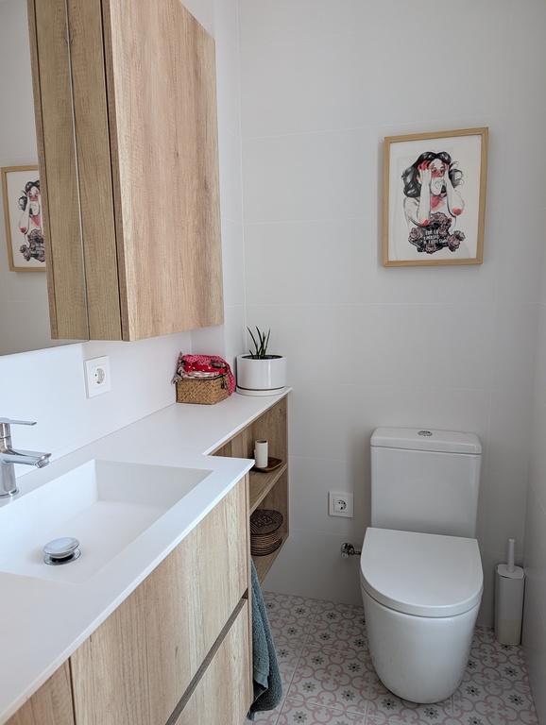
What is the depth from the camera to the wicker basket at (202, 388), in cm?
176.6
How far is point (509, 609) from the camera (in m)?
1.75
